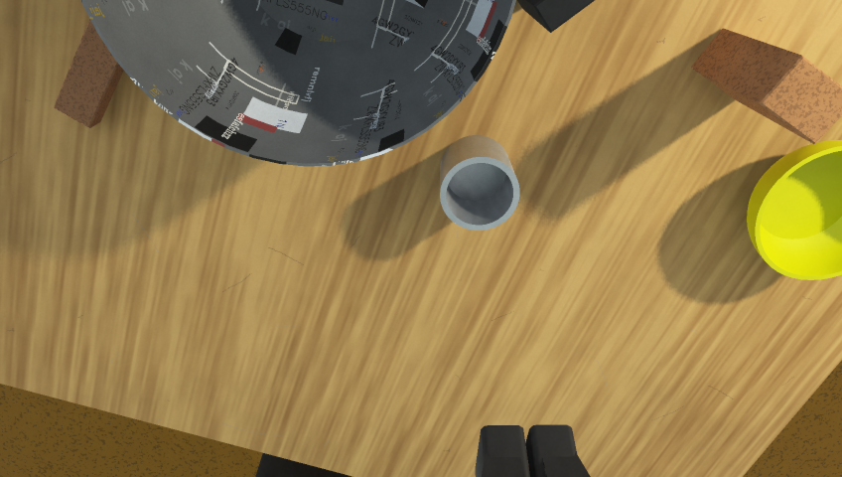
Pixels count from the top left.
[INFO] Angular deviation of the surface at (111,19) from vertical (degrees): 3°
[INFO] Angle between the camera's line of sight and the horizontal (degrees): 63°
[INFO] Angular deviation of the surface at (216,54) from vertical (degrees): 28°
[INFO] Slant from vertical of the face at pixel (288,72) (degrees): 37°
